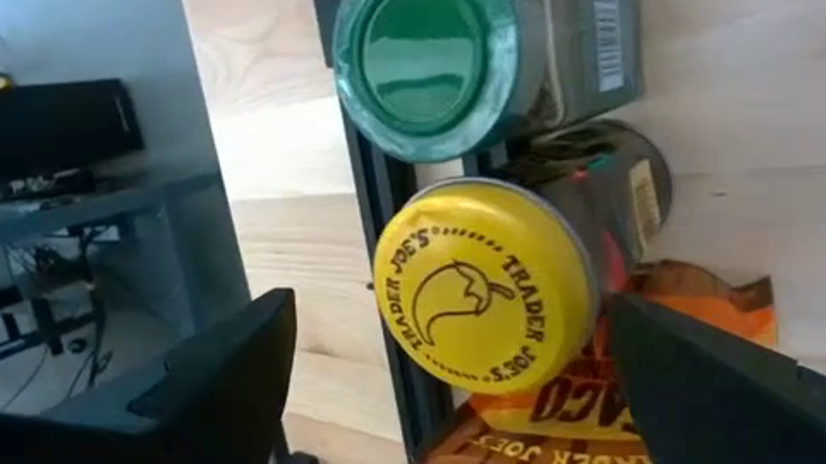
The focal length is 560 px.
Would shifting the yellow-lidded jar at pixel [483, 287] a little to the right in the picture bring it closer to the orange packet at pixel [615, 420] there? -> yes
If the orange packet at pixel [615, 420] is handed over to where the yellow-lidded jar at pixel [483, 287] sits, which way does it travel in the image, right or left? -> left
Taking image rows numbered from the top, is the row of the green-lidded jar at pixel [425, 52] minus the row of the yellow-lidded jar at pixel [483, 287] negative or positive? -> negative
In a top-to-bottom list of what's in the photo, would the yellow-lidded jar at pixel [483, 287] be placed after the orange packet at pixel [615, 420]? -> no
